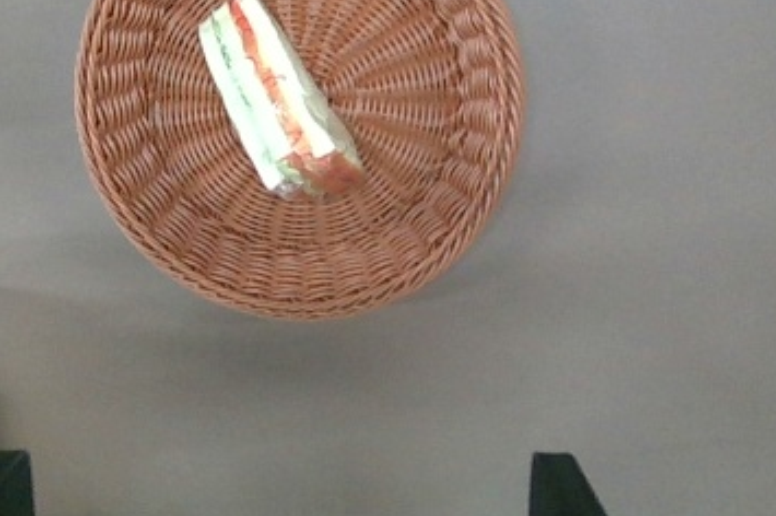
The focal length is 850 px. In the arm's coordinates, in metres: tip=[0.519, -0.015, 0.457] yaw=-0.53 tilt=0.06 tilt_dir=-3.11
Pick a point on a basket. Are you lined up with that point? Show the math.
Basket: pixel (396, 20)
Going straight down, the gripper lands at: (356, 162)
Gap right in the picture ≈ 0.026 m
Gap up in the picture ≈ 0.086 m
Picture right, in the arm's axes = (cos(yaw), sin(yaw)) = (cos(-0.53), sin(-0.53)) = (0.863, -0.506)
Picture up, in the arm's axes = (-sin(yaw), cos(yaw)) = (0.506, 0.863)
Move = gap right · picture right + gap up · picture up = 0.026 · (0.863, -0.506) + 0.086 · (0.506, 0.863) = (0.066, 0.061) m
New position = tip + move = (0.519, -0.015) + (0.066, 0.061) = (0.585, 0.046) m
Length of the move = √(0.066² + 0.061²) = 0.090 m
Lined up (within 0.02 m)? 0.090 ≥ 0.02, so no
